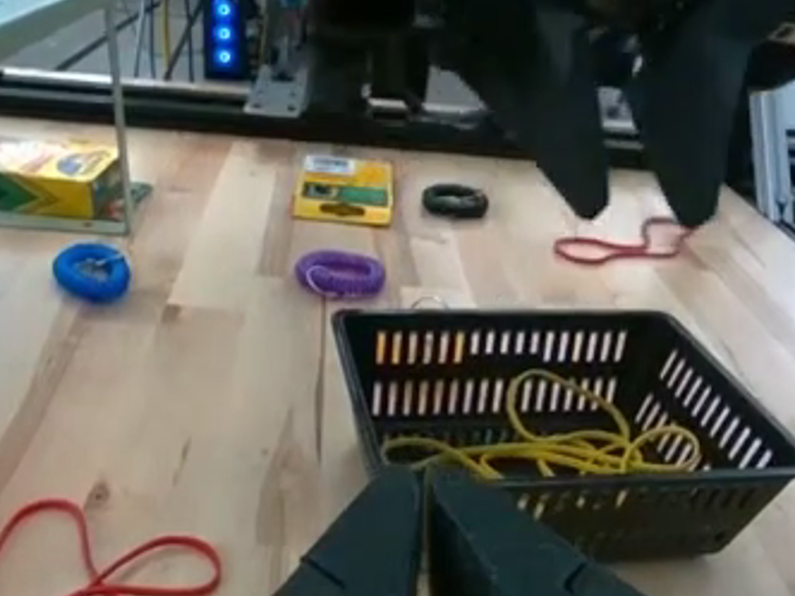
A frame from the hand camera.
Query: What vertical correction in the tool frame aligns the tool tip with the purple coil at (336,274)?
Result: down: 5.8 cm
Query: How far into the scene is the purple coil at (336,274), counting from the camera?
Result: 47.2 cm
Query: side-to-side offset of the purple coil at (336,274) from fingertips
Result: left: 2.1 cm
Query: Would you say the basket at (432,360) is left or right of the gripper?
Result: right
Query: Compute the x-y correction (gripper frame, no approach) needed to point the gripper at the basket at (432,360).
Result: right: 2.4 cm, down: 6.2 cm
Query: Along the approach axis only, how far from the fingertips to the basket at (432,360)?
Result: 22.4 cm
